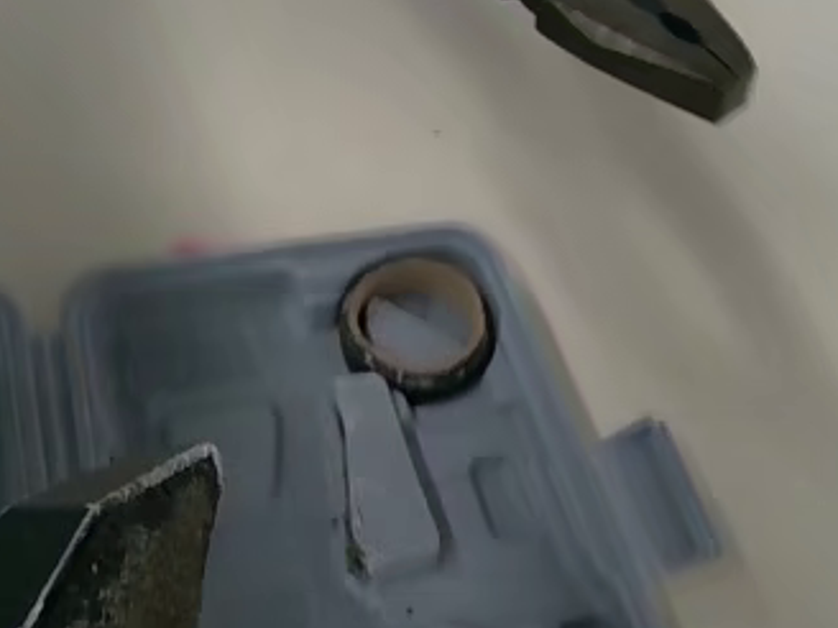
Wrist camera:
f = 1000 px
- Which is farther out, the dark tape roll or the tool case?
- The dark tape roll.
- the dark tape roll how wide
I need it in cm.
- Roughly 4.3 centimetres.
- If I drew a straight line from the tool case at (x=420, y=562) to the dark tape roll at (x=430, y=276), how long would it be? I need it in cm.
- Roughly 8.6 centimetres.
